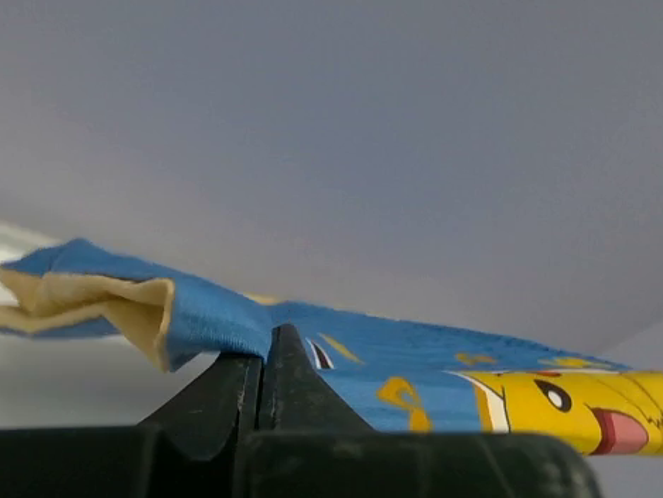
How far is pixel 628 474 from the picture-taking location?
826mm

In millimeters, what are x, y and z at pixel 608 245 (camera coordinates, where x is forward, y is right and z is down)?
(706, 341, -4)

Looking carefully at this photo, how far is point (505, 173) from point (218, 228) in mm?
306

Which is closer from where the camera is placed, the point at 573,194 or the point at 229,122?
the point at 229,122

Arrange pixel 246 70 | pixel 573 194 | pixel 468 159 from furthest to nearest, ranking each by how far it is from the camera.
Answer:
pixel 573 194 → pixel 468 159 → pixel 246 70

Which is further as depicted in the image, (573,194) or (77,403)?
(573,194)

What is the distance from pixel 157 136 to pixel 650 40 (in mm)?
441

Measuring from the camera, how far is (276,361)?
4.42 inches

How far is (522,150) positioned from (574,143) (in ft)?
0.179

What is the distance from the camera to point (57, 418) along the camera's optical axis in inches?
17.71

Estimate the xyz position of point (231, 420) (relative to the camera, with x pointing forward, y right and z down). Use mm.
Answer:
(81, -15, 26)

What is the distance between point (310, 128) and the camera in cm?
51.3

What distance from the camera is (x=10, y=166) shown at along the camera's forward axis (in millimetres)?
488

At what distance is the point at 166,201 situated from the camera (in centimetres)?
54.7

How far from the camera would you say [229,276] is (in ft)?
2.094

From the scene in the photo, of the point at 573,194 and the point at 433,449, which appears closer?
the point at 433,449

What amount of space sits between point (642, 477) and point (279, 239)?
2.108ft

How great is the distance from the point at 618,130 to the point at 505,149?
11.6 cm

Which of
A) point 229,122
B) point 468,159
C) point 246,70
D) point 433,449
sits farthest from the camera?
point 468,159

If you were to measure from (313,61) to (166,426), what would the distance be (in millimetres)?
429

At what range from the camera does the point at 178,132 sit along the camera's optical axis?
0.492 metres

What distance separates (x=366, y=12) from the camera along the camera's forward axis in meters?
0.445

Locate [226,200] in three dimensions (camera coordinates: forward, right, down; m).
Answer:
(0.558, -0.106, -0.049)
